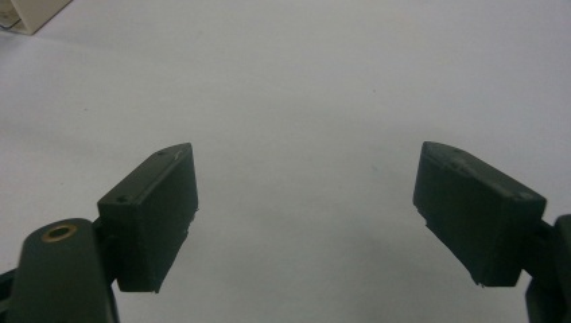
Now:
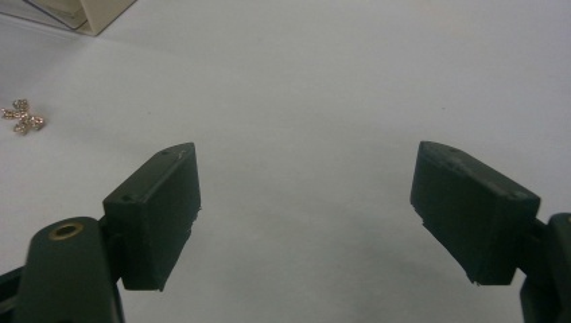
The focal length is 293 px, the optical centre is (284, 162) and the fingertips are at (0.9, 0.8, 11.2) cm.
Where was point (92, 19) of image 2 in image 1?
[26, 18]
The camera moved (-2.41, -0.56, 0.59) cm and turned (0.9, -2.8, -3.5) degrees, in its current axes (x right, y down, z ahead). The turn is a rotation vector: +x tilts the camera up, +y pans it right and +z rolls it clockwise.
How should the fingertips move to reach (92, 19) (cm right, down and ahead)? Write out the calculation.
Match in image 1: (26, 18)
Lens distortion: small
Corrected for the turn = (26, 18) rotated by (-0.9, 2.8, 3.5) degrees = (61, 15)
Parallax in x = 61 - 92 = -31 px
Pixels from centre = 61 - 284 = -223 px
Depth = (focal length * move right - pixels from centre * move ahead) / parallax = (293 * (-2.41) - (-223) * 0.59) / (-31) = (-706.13 - (-131.57)) / (-31) = -574.56 / (-31) = 18.5 cm
Right of the camera ~ -12.3 cm
Down from the camera ~ -9.1 cm
From the fingertips = (right, down, depth) - fingertips = (-12.3, -9.1, 18.5) - (0.9, 0.8, 11.2) = (-13.2, -9.9, 7.3) cm
Is that point where the fingertips would close? no
